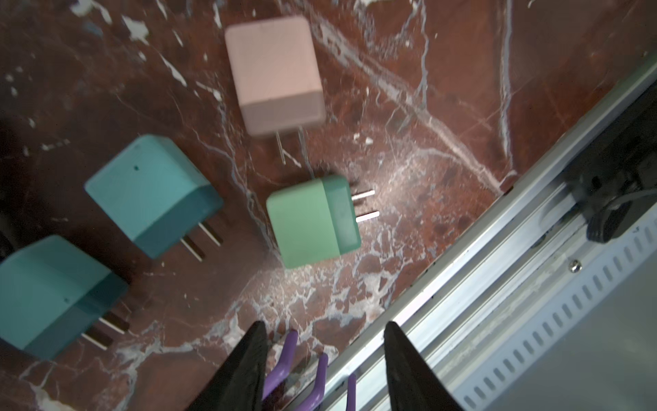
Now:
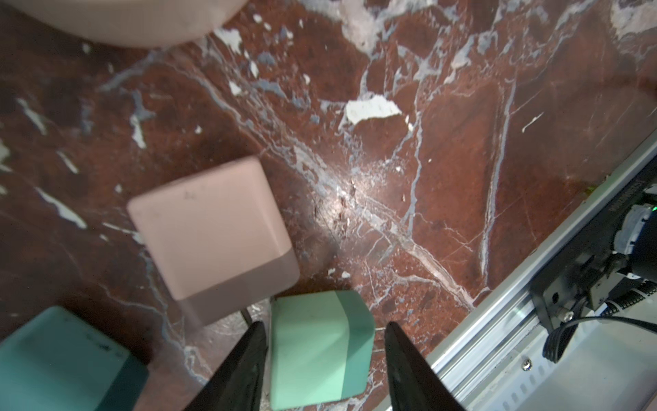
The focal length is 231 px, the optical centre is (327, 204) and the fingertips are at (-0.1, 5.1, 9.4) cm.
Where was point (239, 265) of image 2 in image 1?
[285, 89]
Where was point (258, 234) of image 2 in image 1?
[301, 68]
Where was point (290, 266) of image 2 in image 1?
[317, 101]
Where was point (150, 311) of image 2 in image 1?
[224, 155]
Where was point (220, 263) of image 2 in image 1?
[273, 84]
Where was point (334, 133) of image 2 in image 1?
[350, 13]
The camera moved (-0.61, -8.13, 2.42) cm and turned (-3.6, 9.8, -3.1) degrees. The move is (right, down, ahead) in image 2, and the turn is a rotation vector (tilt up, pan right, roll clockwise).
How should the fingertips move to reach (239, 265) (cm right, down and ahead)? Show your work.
Match in image 1: (285, 89)
Lens distortion: small
With the camera's turn undone = (285, 89) rotated by (3.6, -9.8, 3.1) degrees = (248, 61)
Shift in y = 61 - 265 = -204 px
Pixels from centre = 61 - 204 = -143 px
Depth = (focal length * move down - pixels from centre * move ahead) / shift = (231 * (-8.13) - (-143) * 2.42) / (-204) = (-1878.03 - (-346.06)) / (-204) = -1531.97 / (-204) = 7.5 cm
Right of the camera: about -2.9 cm
Down from the camera: about 1.8 cm
Offset = (right, down, depth) - fingertips = (-2.9, 1.8, 7.5) - (-0.1, 5.1, 9.4) = (-2.8, -3.3, -1.9) cm
Would closing now pinch that exact spot? no
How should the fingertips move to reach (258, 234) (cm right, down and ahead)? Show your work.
Match in image 1: (301, 68)
Lens distortion: small
With the camera's turn undone = (301, 68) rotated by (3.6, -9.8, 3.1) degrees = (266, 40)
Shift in y = 40 - 234 = -194 px
Pixels from centre = 40 - 204 = -164 px
Depth = (focal length * move down - pixels from centre * move ahead) / shift = (231 * (-8.13) - (-164) * 2.42) / (-194) = (-1878.03 - (-396.88)) / (-194) = -1481.15 / (-194) = 7.6 cm
Right of the camera = (x - centre x) * depth / focal length = (258 - 327) * 7.6 / 231 = -2.3 cm
Down from the camera = (y - centre y) * depth / focal length = (234 - 204) * 7.6 / 231 = 1.0 cm
Offset = (right, down, depth) - fingertips = (-2.3, 1.0, 7.6) - (-0.1, 5.1, 9.4) = (-2.2, -4.1, -1.8) cm
Would closing now pinch that exact spot? no
